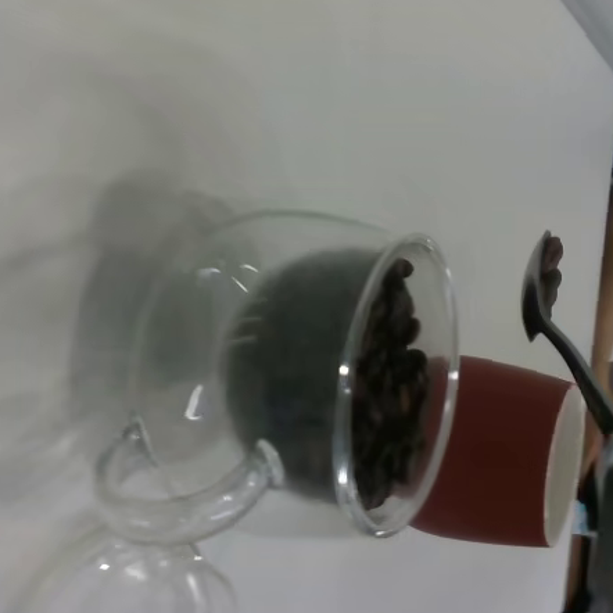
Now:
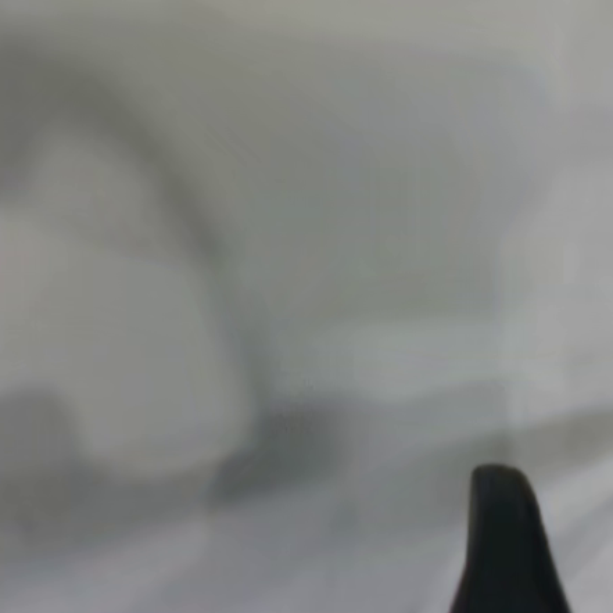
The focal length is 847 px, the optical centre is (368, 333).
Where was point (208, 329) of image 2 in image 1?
out of view
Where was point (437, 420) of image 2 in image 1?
out of view
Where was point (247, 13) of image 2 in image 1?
out of view
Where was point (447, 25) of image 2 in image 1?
out of view
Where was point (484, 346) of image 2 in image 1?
out of view
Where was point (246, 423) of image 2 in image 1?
out of view
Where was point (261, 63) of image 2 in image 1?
out of view
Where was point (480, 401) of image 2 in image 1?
out of view
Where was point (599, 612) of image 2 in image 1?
out of view
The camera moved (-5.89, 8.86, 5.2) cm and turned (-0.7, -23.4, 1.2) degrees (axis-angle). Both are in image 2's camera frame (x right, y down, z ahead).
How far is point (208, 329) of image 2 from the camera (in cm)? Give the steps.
Same point in image 1: out of view, so can't triangulate
Estimated depth ~ 11.9 cm
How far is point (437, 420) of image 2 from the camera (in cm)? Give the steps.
Same point in image 1: out of view, so can't triangulate
Estimated depth ~ 15.3 cm
